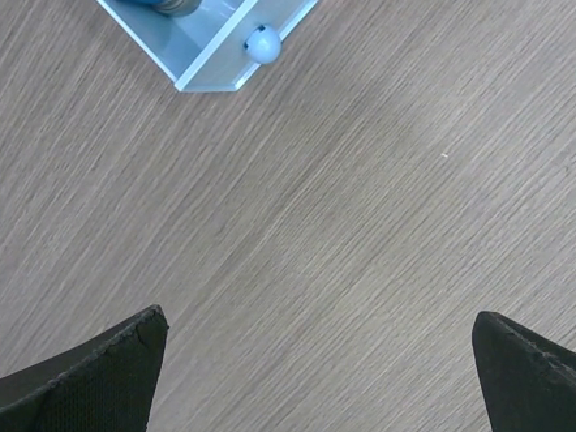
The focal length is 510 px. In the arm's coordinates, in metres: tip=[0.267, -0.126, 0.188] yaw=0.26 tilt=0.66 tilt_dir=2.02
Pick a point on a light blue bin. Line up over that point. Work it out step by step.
Light blue bin: pixel (197, 68)
Where the gripper would land: (368, 220)
Error right in the image ≈ -0.074 m
Error up in the image ≈ 0.081 m
Image right, in the arm's axes = (cos(yaw), sin(yaw)) = (cos(0.26), sin(0.26)) = (0.966, 0.257)
Image up, in the arm's axes = (-sin(yaw), cos(yaw)) = (-0.257, 0.966)
Move = error right × image right + error up × image up = -0.074 × (0.966, 0.257) + 0.081 × (-0.257, 0.966) = (-0.092, 0.059) m
New position = tip + move = (0.267, -0.126) + (-0.092, 0.059) = (0.175, -0.067) m
Distance to move = √((-0.092)² + 0.059²) = 0.109 m
Already lined up (within 0.02 m)? 0.109 ≥ 0.02, so no
